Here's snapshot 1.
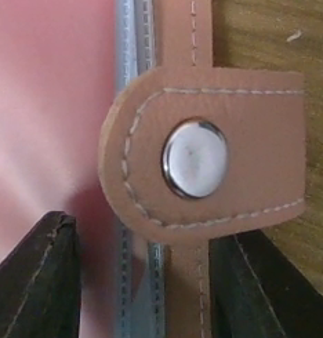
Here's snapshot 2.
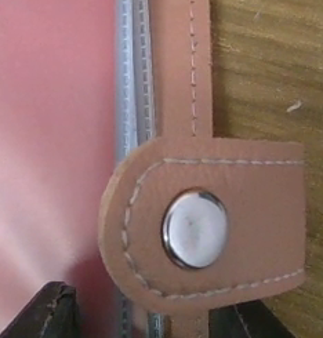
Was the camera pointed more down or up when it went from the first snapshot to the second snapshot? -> up
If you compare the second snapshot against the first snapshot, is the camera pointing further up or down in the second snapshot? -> up
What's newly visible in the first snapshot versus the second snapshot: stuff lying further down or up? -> down
